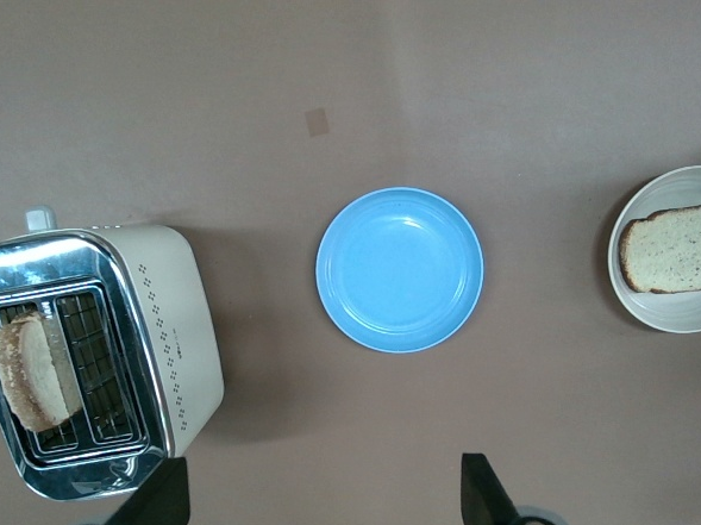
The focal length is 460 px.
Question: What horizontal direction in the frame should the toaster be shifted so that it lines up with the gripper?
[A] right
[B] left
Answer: A

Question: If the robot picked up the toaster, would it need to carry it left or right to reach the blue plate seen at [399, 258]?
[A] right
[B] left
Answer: A

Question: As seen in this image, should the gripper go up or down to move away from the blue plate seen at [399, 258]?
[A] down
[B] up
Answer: A

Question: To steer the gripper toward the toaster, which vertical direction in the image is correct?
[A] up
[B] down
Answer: A

